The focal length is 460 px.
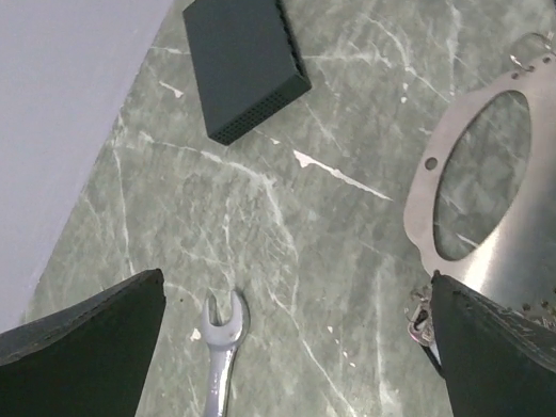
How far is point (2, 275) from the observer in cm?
56.5

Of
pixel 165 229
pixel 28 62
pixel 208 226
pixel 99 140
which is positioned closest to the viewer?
pixel 208 226

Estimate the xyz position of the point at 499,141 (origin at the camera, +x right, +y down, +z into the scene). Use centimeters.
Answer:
(14.1, -4.3, 28.3)

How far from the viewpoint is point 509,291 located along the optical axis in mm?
257

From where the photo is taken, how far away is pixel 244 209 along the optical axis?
0.40 m

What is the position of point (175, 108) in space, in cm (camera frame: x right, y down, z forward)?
(-10.6, -10.5, 49.9)

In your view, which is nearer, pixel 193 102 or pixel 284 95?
pixel 284 95

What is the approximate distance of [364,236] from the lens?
32.6 centimetres

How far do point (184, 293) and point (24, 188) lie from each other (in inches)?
9.86

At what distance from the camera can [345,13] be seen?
387 mm

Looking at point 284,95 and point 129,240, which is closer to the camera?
point 284,95

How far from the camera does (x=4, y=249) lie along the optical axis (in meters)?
0.55

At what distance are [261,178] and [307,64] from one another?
0.10 metres

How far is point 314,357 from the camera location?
327mm

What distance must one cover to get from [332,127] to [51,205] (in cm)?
37.4

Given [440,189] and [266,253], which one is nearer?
[440,189]

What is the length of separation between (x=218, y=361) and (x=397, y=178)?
202 mm

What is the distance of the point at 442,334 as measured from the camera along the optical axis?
13.0 cm

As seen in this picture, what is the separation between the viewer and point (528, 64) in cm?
28.3

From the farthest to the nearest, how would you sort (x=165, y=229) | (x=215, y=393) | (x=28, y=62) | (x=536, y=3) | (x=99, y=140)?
(x=99, y=140), (x=28, y=62), (x=165, y=229), (x=215, y=393), (x=536, y=3)

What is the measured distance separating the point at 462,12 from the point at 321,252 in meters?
0.20

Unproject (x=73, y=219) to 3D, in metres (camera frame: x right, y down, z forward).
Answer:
(-0.244, 0.013, 0.572)

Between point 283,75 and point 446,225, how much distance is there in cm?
18.1
